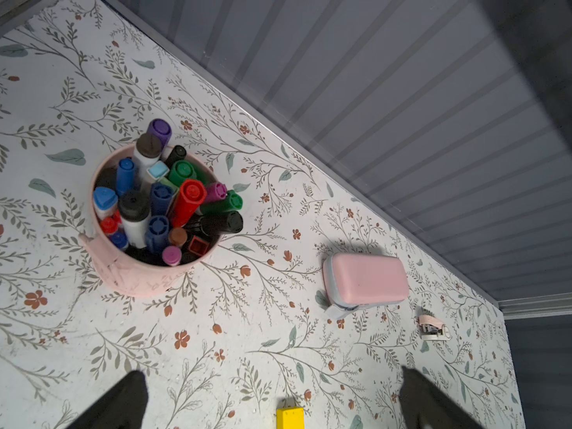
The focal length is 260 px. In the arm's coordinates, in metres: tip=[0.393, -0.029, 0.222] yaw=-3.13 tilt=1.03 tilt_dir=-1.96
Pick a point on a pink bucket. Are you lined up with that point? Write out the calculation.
Pink bucket: pixel (119, 264)
Where the gripper would land if it went straight down: (156, 373)
Offset right in the image ≈ -0.053 m
Offset up in the image ≈ 0.063 m
Image right, in the arm's axes = (cos(yaw), sin(yaw)) = (cos(-3.13), sin(-3.13)) = (-1.000, -0.012)
Image up, in the arm's axes = (-sin(yaw), cos(yaw)) = (0.012, -1.000)
Move = offset right · image right + offset up · image up = -0.053 · (-1.000, -0.012) + 0.063 · (0.012, -1.000) = (0.054, -0.062) m
Goal = tip + move = (0.393, -0.029) + (0.054, -0.062) = (0.447, -0.091) m
Length of the move = √(0.054² + (-0.062)²) = 0.082 m
Lined up (within 0.02 m)? 0.082 ≥ 0.02, so no
